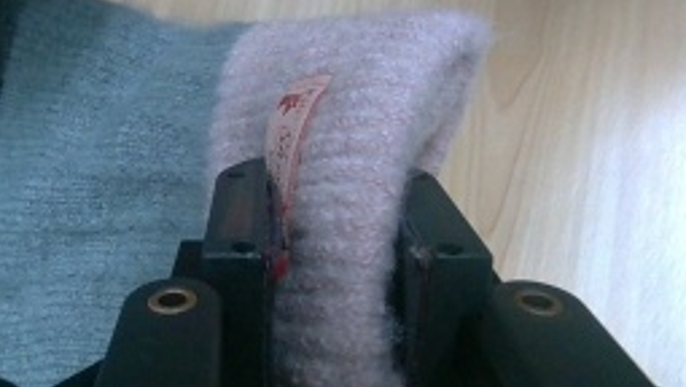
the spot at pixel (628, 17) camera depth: 270 millimetres.
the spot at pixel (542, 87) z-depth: 266 millimetres.
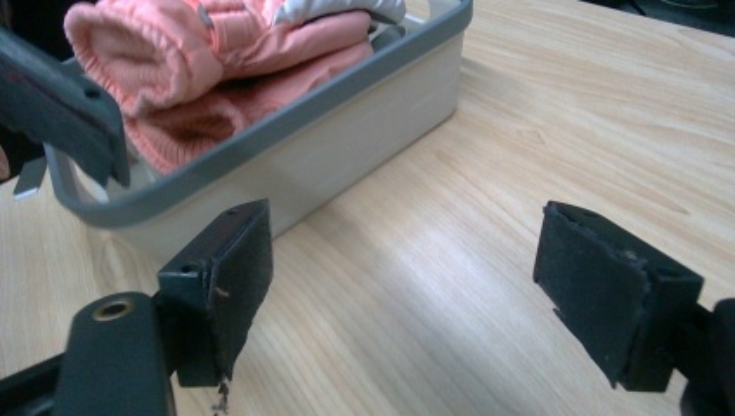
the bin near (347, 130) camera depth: 229 millimetres.
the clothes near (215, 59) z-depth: 190 millimetres.
